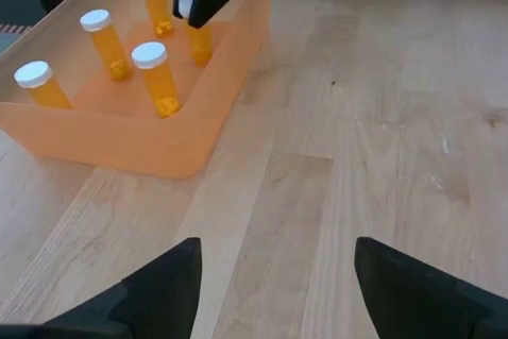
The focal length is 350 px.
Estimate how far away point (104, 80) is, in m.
0.355
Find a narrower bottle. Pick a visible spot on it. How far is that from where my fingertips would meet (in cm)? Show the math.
Where the fingertips would meet: at (281, 254), depth: about 11.0 cm
Narrower bottle: at (35, 80), depth: about 26.0 cm
Ahead = object depth - fingertip depth = 26.0 - 11.0 = 15.0 cm
Right of the fingertips: about -17.3 cm
Down from the fingertips: about -10.6 cm
Total distance = sqrt(ahead^2 + right^2 + down^2) = sqrt(15.0^2 + (-17.3)^2 + (-10.6)^2) = 25.2 cm
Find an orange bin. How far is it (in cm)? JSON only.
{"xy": [111, 134], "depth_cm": 23.2}
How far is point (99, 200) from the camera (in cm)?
26.1
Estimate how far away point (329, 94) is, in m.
0.304
